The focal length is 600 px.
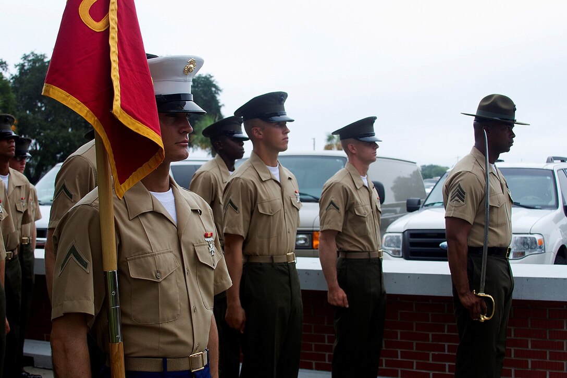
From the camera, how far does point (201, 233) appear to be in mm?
2576

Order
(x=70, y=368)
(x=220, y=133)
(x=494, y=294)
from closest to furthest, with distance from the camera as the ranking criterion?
(x=70, y=368), (x=494, y=294), (x=220, y=133)

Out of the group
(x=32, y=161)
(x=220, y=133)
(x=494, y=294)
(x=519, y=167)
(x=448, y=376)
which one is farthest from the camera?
(x=32, y=161)

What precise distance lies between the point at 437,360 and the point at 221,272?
2.74 metres

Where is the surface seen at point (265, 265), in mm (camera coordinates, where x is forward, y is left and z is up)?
(4215, 127, -543)

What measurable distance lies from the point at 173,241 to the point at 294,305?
1.97 meters

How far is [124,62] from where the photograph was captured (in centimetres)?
217

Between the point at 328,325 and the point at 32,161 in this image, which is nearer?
the point at 328,325

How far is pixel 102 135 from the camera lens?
2143 mm

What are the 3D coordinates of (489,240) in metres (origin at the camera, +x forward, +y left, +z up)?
(4.11, -1.42, -0.35)

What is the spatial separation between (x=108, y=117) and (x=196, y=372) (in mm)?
1055

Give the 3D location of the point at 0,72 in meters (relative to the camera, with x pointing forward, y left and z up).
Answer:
(41.50, 19.72, 8.11)

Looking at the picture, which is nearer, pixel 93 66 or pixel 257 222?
pixel 93 66

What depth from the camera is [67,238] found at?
2.19m

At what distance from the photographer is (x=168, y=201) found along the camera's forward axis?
2551 millimetres

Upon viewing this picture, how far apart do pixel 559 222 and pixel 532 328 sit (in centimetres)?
275

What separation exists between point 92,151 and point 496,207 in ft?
9.17

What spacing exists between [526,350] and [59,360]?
12.2ft

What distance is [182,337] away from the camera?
7.67 ft

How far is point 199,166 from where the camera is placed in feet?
32.7

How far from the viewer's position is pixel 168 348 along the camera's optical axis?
230 cm

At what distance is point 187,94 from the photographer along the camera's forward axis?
2.62 meters

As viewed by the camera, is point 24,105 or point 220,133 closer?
point 220,133
